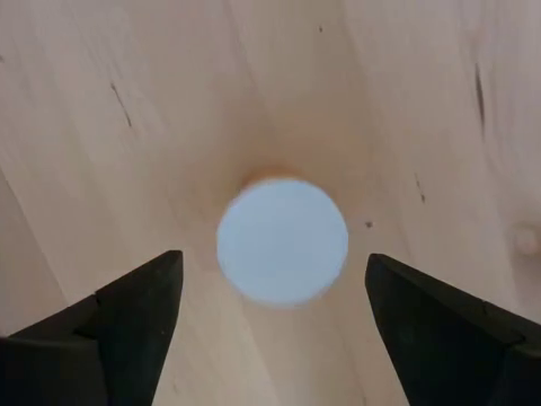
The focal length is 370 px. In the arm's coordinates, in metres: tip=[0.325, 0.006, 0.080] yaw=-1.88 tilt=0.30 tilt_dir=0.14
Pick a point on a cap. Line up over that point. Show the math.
Cap: at (282, 239)
Where the gripper would land: (278, 262)
Gap right in the image ~ 0.000 m
Gap up in the image ~ 0.009 m
Image right, in the arm's axes = (cos(yaw), sin(yaw)) = (cos(-1.88), sin(-1.88)) = (-0.304, -0.953)
Image up, in the arm's axes = (-sin(yaw), cos(yaw)) = (0.953, -0.304)
Move = gap right * image right + gap up * image up = 0.000 * (-0.304, -0.953) + 0.009 * (0.953, -0.304) = (0.009, -0.003) m
New position = tip + move = (0.325, 0.006) + (0.009, -0.003) = (0.334, 0.003) m
Length of the move = sqrt(0.009**2 + (-0.003)**2) = 0.009 m
Lined up to begin with (within 0.02 m)? 0.009 < 0.02, so yes
